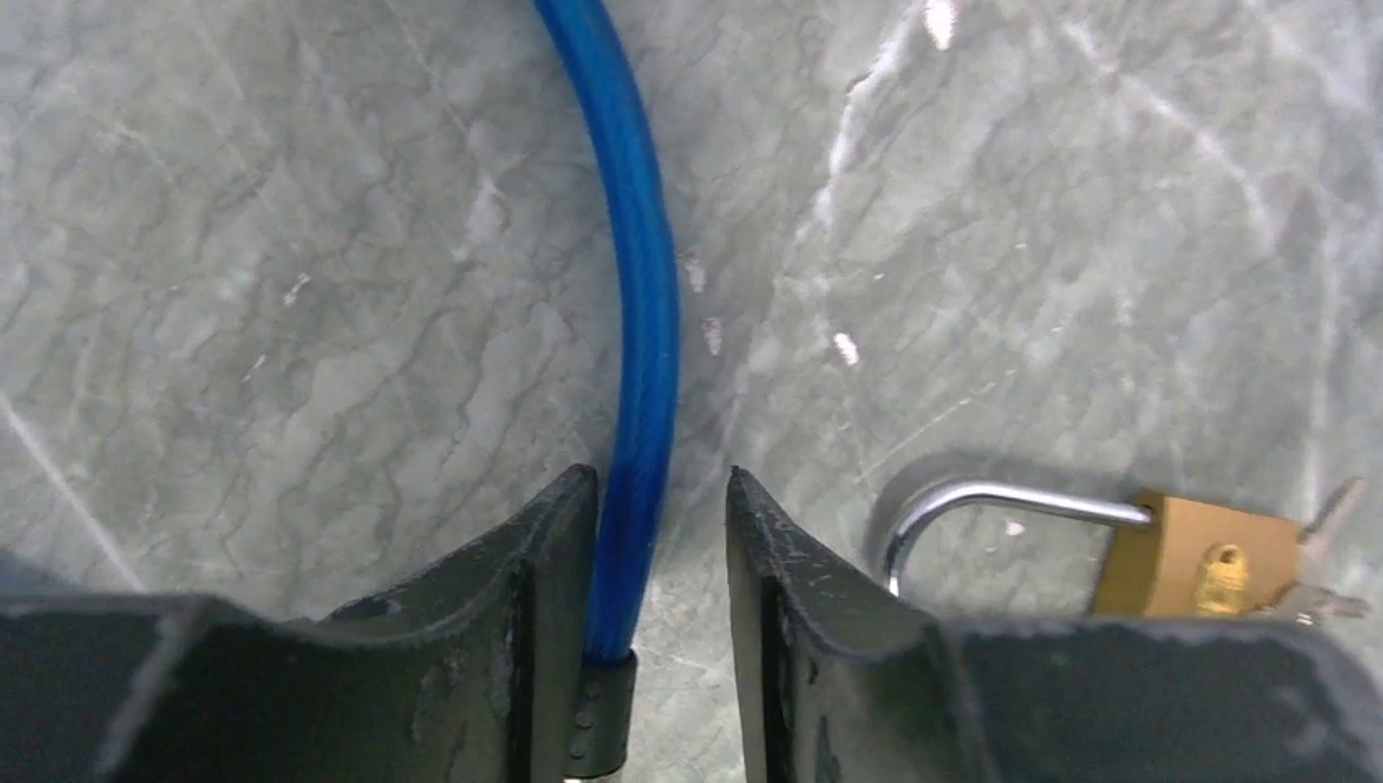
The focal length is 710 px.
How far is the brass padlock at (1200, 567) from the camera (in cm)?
18.8
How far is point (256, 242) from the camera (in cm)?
13.3
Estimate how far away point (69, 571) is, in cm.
13.6
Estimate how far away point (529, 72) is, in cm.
13.9
